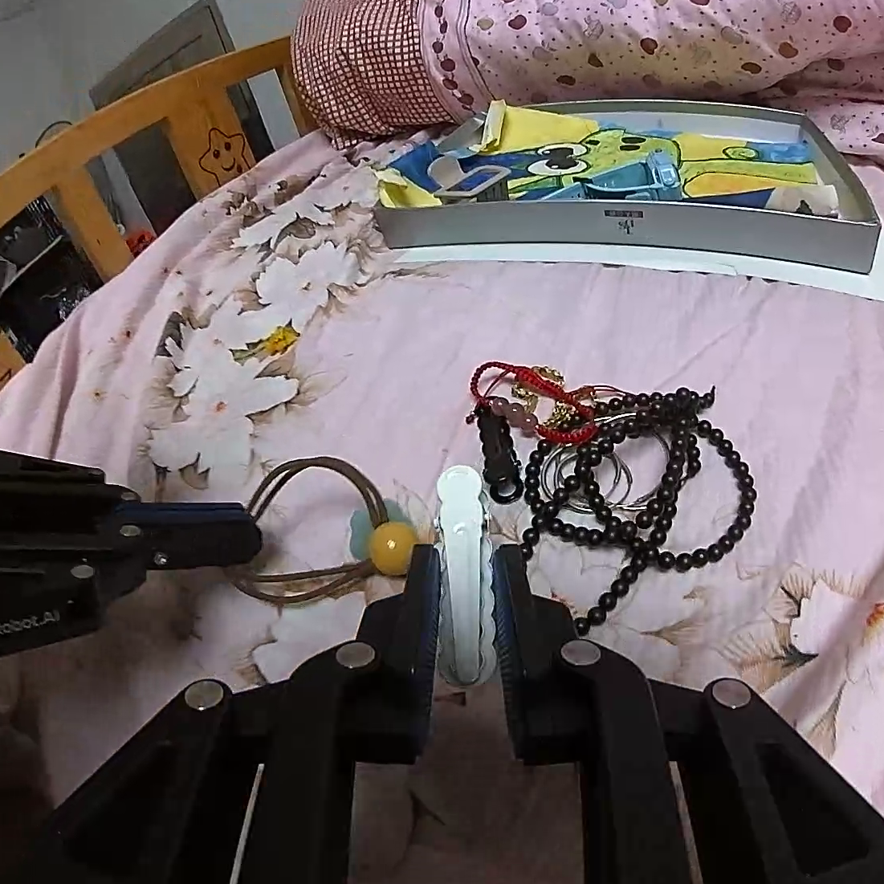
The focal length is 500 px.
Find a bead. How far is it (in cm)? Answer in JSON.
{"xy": [393, 547], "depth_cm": 16.1}
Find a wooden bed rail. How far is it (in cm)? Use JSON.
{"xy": [134, 113], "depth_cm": 40.5}
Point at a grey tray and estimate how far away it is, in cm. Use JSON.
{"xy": [633, 233], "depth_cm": 27.0}
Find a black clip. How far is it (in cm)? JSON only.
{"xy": [501, 454], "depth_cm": 19.6}
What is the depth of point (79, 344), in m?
0.37
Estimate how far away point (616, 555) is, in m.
0.15
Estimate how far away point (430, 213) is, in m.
0.31
